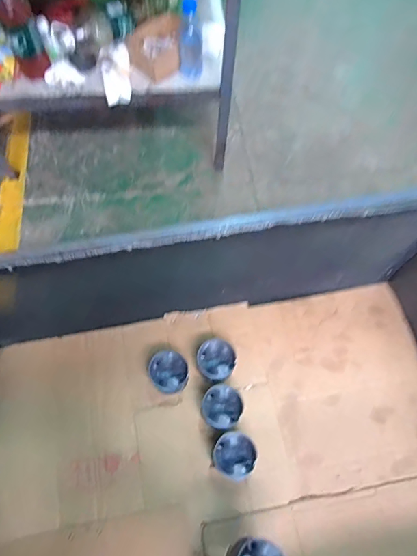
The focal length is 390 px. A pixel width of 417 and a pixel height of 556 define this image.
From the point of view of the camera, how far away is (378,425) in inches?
34.61

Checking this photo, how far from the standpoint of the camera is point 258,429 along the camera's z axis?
0.871 meters

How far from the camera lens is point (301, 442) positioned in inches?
33.97

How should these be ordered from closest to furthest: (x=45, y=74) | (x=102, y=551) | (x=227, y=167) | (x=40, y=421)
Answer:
(x=102, y=551) < (x=40, y=421) < (x=45, y=74) < (x=227, y=167)

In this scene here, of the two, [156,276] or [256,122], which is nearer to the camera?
[156,276]

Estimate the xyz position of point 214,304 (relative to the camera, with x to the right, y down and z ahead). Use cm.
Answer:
(1.4, 6.6, 96.3)

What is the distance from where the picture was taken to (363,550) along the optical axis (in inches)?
30.47

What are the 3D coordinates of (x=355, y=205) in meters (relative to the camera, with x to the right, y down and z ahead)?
(0.247, -0.122, 0.664)

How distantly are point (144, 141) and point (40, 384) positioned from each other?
43.66 inches

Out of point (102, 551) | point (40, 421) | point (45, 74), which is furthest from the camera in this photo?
point (45, 74)

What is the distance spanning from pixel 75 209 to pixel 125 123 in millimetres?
462

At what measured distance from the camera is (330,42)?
5.892ft

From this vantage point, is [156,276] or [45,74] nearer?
[156,276]

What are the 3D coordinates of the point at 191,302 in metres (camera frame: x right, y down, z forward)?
(-0.042, 0.061, 0.954)

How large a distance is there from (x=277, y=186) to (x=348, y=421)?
94.3 centimetres

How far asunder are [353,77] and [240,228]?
4.793 ft

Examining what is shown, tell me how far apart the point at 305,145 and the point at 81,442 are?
137.7cm

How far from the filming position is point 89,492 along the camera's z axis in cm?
80.6

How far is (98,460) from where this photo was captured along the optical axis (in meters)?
0.833

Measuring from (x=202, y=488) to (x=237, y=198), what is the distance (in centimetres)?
100.2

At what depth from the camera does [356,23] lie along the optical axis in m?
1.851

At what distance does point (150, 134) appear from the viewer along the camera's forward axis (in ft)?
5.436

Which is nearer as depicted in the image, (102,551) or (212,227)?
(212,227)
